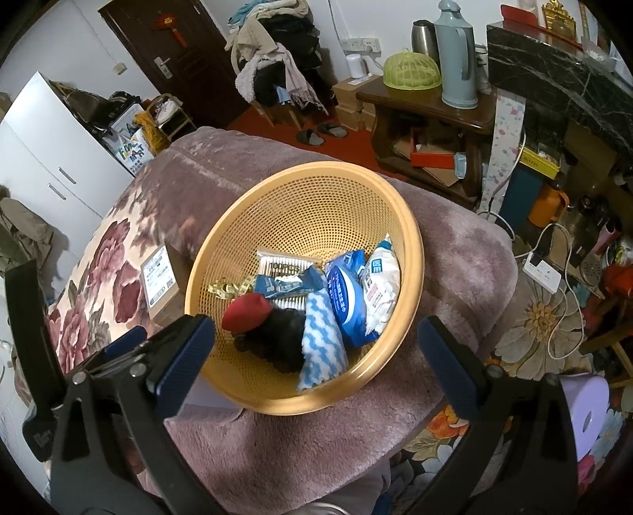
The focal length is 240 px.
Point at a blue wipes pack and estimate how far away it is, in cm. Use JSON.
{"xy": [347, 301], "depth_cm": 24.5}
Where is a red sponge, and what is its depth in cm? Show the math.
Location: (246, 311)
Edge pixels: (231, 301), (257, 327)
Apparent size = sqrt((257 - 231)**2 + (327 - 301)**2) = 37 px
True size ~ 4.0 cm
Distance = focal length * true size / apparent size = 240 * 4.0 / 37 = 25.9 cm
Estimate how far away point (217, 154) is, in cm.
66.8
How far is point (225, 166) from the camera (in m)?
0.594
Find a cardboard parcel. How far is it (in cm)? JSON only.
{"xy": [160, 277], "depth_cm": 39.3}
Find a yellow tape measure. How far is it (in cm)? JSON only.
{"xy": [229, 287], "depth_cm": 29.8}
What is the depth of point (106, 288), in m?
0.615
